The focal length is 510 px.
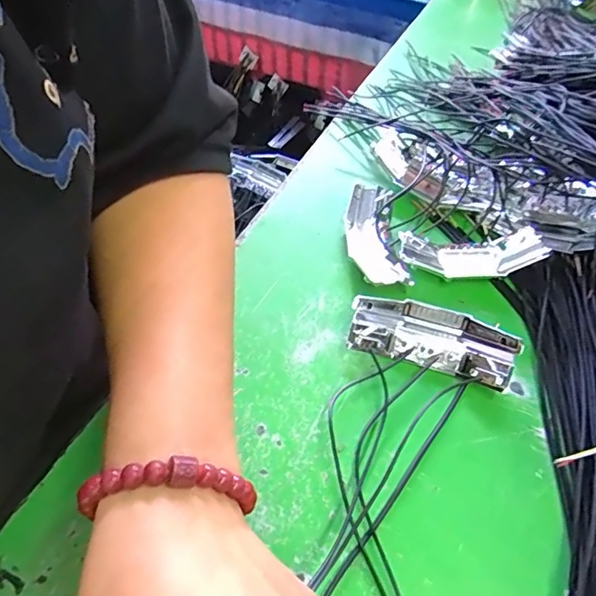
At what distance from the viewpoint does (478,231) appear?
1.275 feet

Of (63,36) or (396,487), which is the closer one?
(63,36)

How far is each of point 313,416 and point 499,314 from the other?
0.15 meters

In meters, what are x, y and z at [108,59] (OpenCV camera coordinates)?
(-0.074, -0.093, 0.200)

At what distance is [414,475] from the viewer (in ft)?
0.90

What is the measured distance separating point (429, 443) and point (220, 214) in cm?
16.9

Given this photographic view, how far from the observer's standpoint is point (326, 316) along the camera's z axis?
34.2cm

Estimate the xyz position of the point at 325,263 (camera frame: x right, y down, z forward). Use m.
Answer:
(0.020, -0.025, 0.368)

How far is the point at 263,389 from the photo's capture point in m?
0.30

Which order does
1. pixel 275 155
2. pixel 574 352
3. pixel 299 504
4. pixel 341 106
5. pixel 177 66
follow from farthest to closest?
1. pixel 275 155
2. pixel 341 106
3. pixel 574 352
4. pixel 299 504
5. pixel 177 66

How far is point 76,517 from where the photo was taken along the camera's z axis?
0.26 m

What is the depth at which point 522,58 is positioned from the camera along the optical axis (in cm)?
47.9

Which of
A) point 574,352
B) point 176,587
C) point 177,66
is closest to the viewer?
point 176,587

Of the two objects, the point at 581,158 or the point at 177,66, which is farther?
the point at 581,158

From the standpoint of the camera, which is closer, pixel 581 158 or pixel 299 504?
pixel 299 504

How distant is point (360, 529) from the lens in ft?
0.82

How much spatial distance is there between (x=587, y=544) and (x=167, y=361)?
0.22 m

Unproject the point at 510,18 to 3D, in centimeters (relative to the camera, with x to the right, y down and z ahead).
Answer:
(26.4, -34.7, 63.5)

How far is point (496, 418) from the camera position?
0.30 meters

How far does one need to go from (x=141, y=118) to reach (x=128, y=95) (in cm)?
1.1

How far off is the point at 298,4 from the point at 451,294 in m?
0.66

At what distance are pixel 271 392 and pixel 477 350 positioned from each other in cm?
12.7

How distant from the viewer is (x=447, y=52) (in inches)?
21.97
